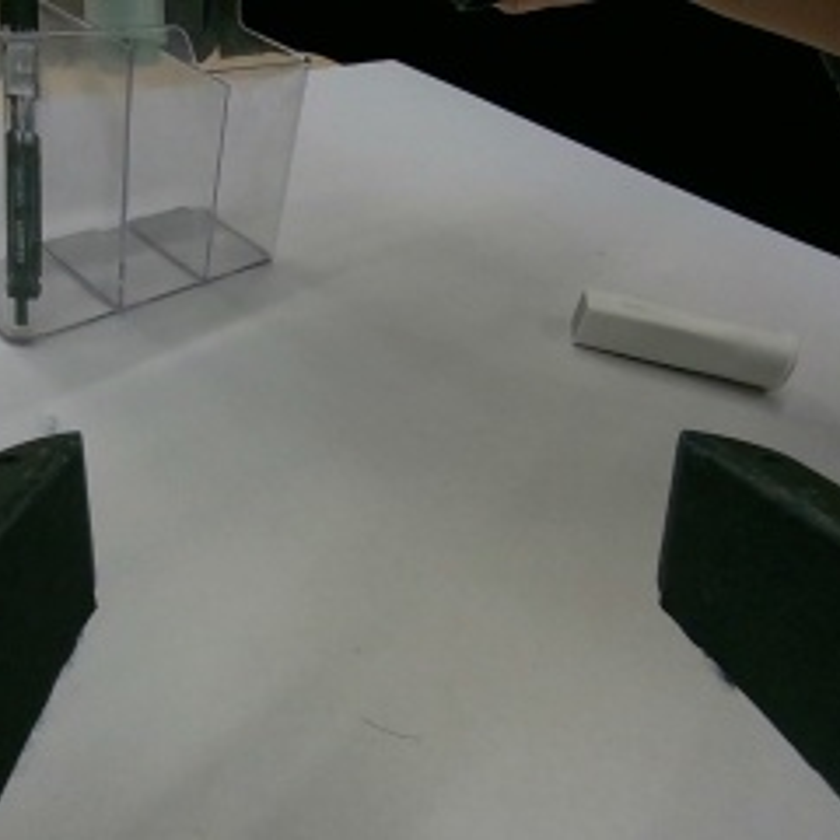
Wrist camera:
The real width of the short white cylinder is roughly 2.3 centimetres.
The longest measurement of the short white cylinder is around 9.3 centimetres.
